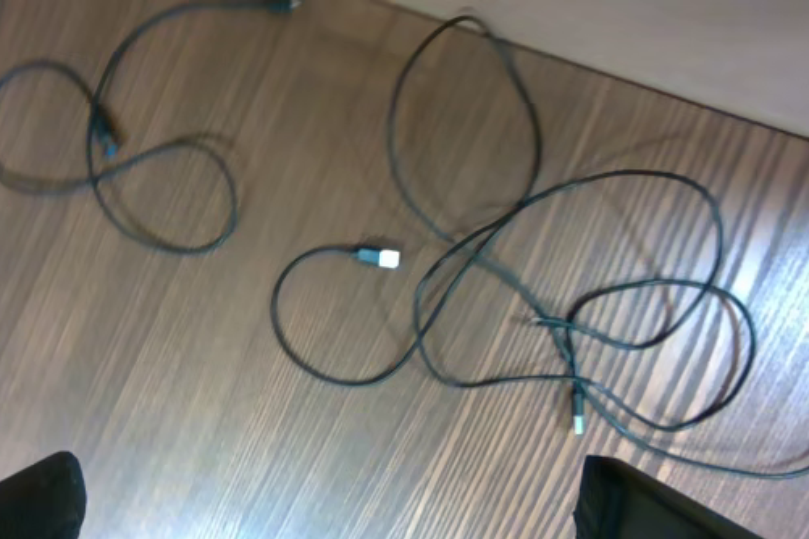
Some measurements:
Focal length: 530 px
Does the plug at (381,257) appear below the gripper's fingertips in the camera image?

no

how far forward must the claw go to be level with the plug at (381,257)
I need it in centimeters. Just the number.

30

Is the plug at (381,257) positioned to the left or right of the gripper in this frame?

right

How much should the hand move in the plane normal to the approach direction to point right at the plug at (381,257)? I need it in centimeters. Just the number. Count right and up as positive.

(3, -7)

